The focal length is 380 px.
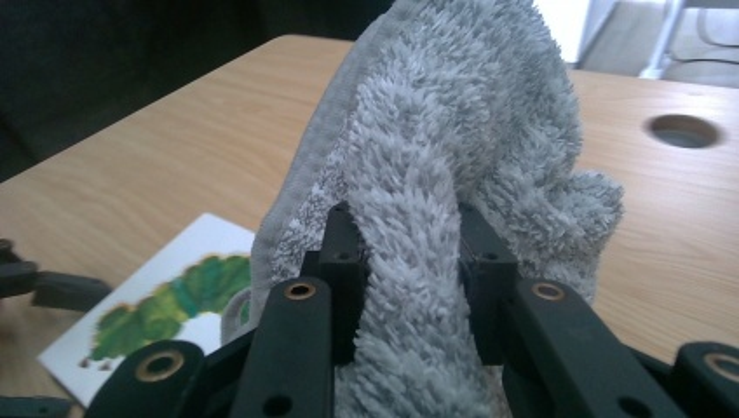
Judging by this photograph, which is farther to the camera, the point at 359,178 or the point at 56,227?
the point at 56,227

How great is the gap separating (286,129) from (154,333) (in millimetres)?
237

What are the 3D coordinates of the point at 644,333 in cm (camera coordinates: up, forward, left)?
(-6.2, 18.9, -13.9)

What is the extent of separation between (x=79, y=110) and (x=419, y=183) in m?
1.23

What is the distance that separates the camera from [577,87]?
367 mm

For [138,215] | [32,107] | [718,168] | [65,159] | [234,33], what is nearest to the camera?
[718,168]

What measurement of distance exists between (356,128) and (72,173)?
43.0cm

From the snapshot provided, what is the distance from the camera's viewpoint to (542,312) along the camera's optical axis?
0.214ft

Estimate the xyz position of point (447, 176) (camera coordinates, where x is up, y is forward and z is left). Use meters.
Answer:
(0.008, 0.090, -0.019)

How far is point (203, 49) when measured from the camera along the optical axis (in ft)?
4.03

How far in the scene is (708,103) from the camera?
31.9 centimetres

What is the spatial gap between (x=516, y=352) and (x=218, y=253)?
22.3 cm

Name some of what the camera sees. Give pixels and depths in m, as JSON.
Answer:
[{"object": "towel", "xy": [454, 175], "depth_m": 0.097}, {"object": "book", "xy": [164, 309], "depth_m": 0.225}]

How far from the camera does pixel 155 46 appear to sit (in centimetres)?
110.6

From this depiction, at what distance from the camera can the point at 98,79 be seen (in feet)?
3.33

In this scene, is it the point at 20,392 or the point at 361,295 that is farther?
the point at 20,392

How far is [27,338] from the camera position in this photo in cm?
24.6

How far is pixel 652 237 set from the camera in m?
0.23
